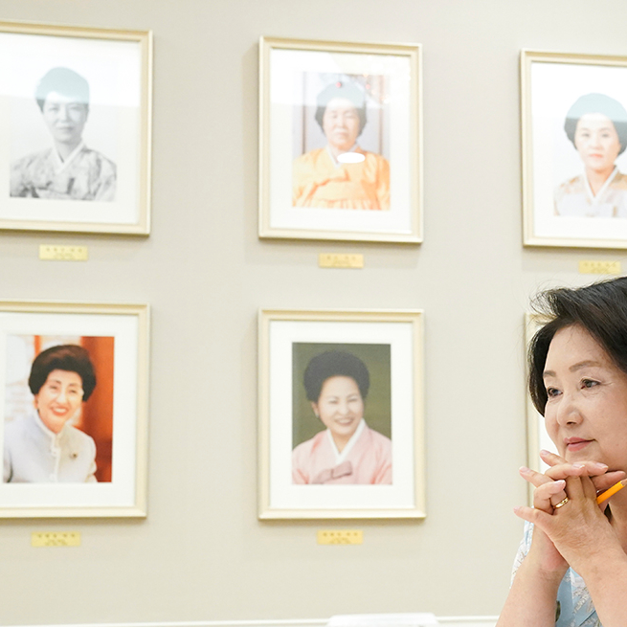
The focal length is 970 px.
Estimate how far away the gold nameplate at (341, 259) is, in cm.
368.8
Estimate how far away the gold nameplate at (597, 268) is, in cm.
383.0
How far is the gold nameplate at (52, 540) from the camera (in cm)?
341.0
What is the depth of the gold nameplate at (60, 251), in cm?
352.7
